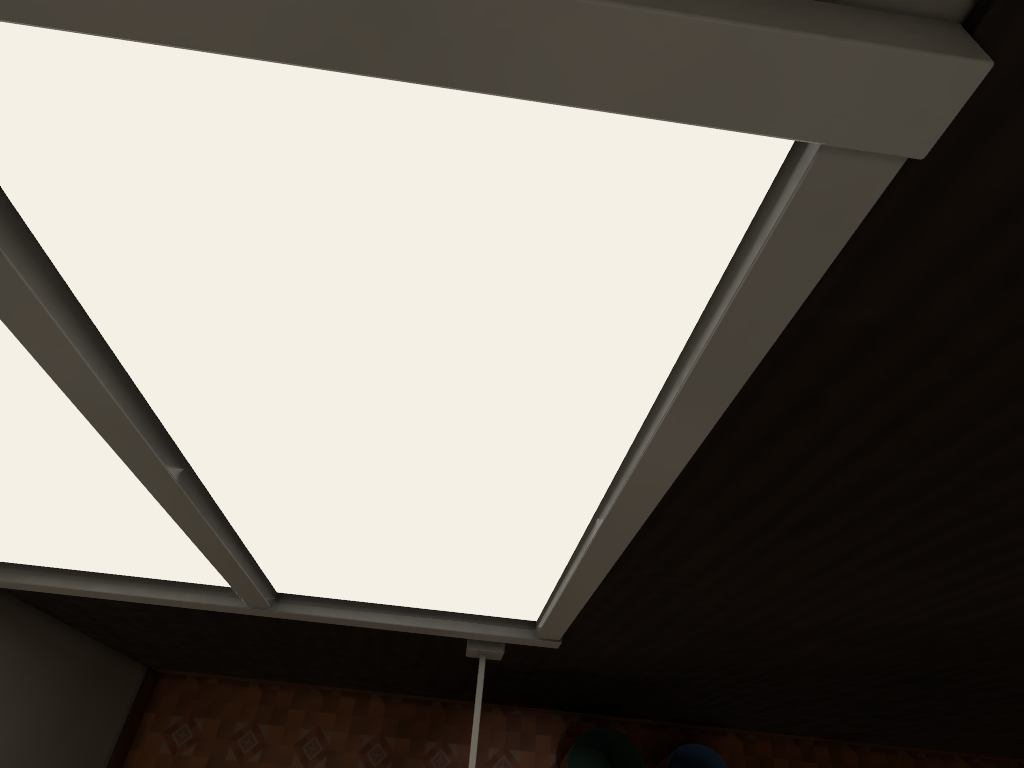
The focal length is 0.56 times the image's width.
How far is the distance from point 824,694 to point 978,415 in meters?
1.319

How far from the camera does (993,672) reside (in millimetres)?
1238

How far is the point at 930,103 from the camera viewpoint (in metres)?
0.294

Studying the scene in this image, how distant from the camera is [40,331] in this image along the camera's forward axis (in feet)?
1.665

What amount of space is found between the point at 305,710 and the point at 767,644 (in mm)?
1639

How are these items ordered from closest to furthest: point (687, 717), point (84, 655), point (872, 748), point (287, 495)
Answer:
point (287, 495) < point (84, 655) < point (687, 717) < point (872, 748)

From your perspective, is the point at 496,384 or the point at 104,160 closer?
the point at 104,160

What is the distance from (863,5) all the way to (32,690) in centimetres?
204.7

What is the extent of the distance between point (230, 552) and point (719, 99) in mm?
935

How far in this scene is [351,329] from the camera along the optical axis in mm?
523

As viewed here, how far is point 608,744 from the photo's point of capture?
6.533 feet

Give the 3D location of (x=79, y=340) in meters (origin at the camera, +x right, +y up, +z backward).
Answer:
(-0.391, 0.039, -0.528)

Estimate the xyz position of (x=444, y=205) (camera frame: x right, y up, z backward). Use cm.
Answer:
(-4.7, 12.5, -41.0)

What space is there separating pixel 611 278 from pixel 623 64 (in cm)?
18.0

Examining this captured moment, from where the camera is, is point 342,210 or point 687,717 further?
point 687,717

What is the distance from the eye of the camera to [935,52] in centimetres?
27.7

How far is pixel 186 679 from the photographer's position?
6.811 feet

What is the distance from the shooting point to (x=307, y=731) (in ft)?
6.641

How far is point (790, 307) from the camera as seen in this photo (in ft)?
1.372

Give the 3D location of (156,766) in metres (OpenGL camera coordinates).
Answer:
(-1.168, -1.257, -1.921)

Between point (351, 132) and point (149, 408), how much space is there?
45.4 centimetres

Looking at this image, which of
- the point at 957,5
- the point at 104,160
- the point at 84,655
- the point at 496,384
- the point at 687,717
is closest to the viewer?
the point at 957,5

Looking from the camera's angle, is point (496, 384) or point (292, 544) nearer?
point (496, 384)
